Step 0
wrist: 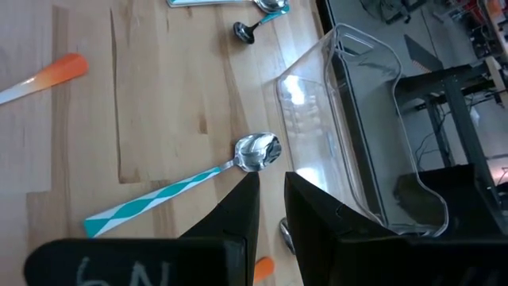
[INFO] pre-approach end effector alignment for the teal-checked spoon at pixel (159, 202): Left 8.8 cm, then down 6.7 cm.
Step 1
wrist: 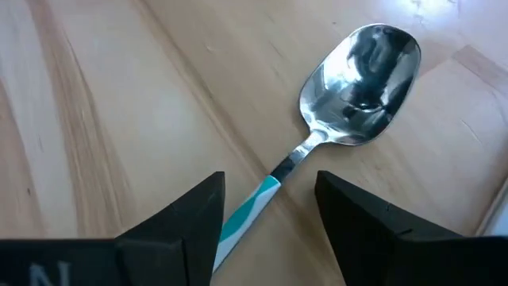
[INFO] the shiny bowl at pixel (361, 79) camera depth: 10.0 cm.
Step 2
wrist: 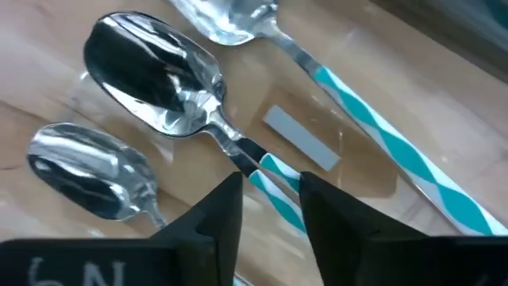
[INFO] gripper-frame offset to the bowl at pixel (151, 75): Left 5.1 cm, then up 4.4 cm, then forward 1.0 cm.
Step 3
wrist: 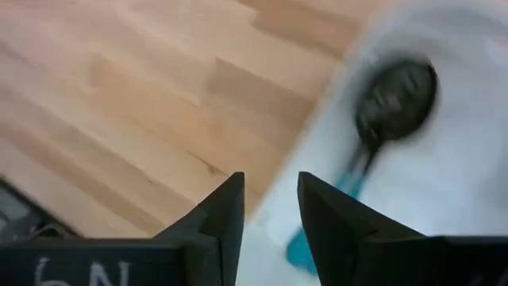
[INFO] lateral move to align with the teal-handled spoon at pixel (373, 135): Right 7.1 cm.
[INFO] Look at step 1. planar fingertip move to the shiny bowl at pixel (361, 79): Right 3.2 cm, then up 4.3 cm.
